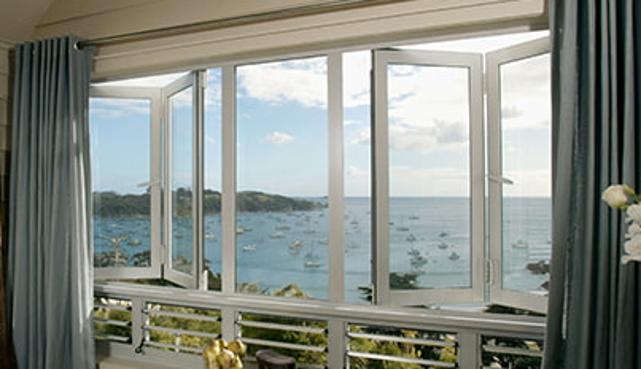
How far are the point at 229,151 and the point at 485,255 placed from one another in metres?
1.33

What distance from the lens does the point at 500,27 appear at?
7.98ft

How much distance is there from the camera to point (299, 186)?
9.34 ft

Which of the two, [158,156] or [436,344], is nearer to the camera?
[436,344]

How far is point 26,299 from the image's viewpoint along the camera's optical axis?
297 centimetres

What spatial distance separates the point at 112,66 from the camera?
10.1 feet

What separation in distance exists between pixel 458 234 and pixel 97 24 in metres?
2.21

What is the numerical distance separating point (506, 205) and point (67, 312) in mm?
2283

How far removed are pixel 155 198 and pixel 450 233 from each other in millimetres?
1607

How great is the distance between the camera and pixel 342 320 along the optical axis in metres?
2.66

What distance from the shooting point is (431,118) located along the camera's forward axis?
2600 millimetres

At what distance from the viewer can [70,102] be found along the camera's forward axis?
2999 millimetres

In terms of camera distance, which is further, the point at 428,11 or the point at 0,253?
the point at 0,253

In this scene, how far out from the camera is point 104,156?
10.6 feet

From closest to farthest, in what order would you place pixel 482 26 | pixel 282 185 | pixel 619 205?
1. pixel 619 205
2. pixel 482 26
3. pixel 282 185

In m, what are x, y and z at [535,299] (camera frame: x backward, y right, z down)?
(-2.39, 0.85, 0.47)

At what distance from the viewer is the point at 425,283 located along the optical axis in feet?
8.41

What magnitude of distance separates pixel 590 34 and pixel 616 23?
9 centimetres

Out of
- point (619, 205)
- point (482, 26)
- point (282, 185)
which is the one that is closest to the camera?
point (619, 205)

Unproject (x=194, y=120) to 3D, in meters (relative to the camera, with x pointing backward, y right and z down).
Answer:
(-3.06, -0.69, -0.35)

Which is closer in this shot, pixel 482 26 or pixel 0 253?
pixel 482 26

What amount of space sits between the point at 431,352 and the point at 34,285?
2.15 m

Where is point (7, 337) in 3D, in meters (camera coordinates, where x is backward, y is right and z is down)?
(-2.99, -1.80, 0.88)
